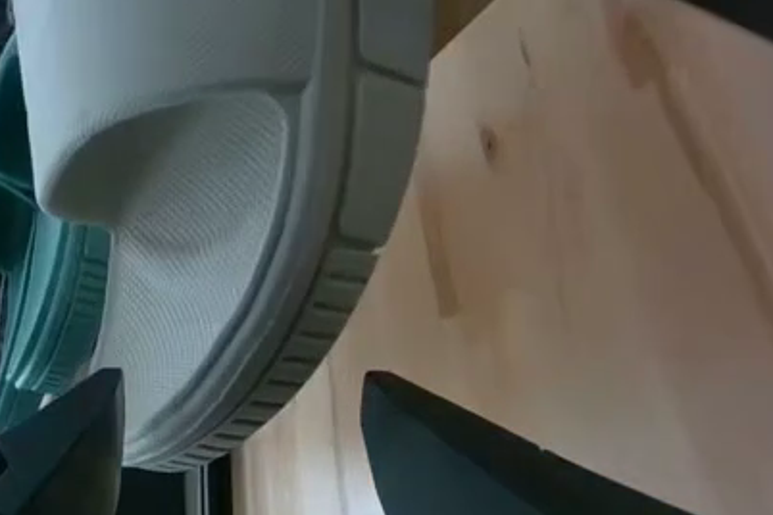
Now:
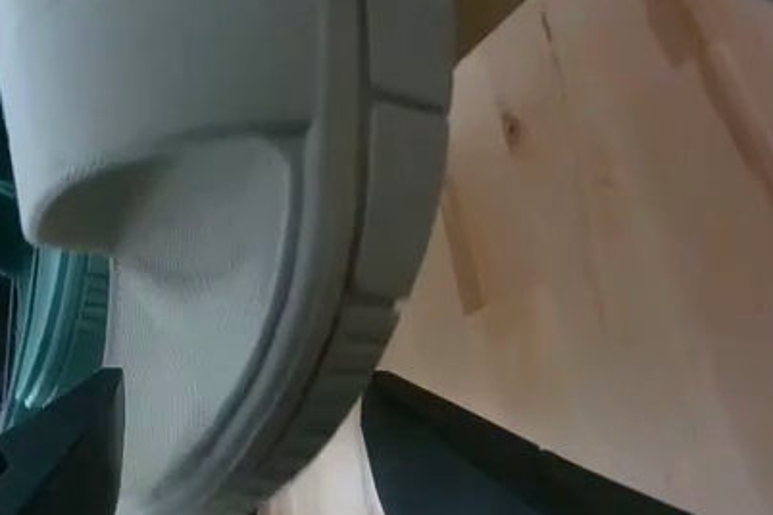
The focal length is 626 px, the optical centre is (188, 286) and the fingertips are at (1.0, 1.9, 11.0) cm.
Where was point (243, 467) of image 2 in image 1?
[215, 416]
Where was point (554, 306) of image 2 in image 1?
[524, 310]
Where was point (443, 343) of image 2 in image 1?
[423, 344]
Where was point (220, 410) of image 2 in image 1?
[212, 351]
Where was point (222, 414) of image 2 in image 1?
[208, 357]
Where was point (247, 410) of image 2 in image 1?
[231, 352]
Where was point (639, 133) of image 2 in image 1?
[605, 150]
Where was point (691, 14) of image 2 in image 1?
[652, 41]
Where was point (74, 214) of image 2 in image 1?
[87, 175]
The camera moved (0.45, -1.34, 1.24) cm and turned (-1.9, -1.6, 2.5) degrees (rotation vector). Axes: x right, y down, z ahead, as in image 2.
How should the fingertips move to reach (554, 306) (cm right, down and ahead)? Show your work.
Match in image 1: (524, 310)
Lens distortion: small
With the camera's turn undone = (524, 310) rotated by (1.9, 1.6, -2.5) degrees = (547, 274)
Shift in y = 274 - 306 = -32 px
Pixels from centre = 274 - 286 = -12 px
Depth = (focal length * move down - pixels from centre * move ahead) / shift = (626 * (-1.34) - (-12) * 1.24) / (-32) = (-838.84 - (-14.88)) / (-32) = -823.96 / (-32) = 25.7 cm
Right of the camera = (x - centre x) * depth / focal length = (554 - 188) * 25.7 / 626 = 15.0 cm
Down from the camera = (y - centre y) * depth / focal length = (306 - 286) * 25.7 / 626 = 0.8 cm
Offset = (right, down, depth) - fingertips = (15.0, 0.8, 25.7) - (1.0, 1.9, 11.0) = (14.0, -1.1, 14.7) cm
Would closing now pinch that exact spot? no
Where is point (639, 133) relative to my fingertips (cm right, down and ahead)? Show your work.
Match in image 1: (605, 150)
Lens distortion: small
With the camera's turn undone = (605, 150) rotated by (1.9, 1.6, -2.5) degrees = (627, 106)
Shift in y = 106 - 133 = -27 px
Pixels from centre = 106 - 286 = -180 px
Depth = (focal length * move down - pixels from centre * move ahead) / shift = (626 * (-1.34) - (-180) * 1.24) / (-27) = (-838.84 - (-223.2)) / (-27) = -615.64 / (-27) = 22.8 cm
Right of the camera ~ 16.6 cm
Down from the camera ~ -5.7 cm
Offset = (right, down, depth) - fingertips = (16.6, -5.7, 22.8) - (1.0, 1.9, 11.0) = (15.6, -7.6, 11.8) cm
Would closing now pinch that exact spot? no
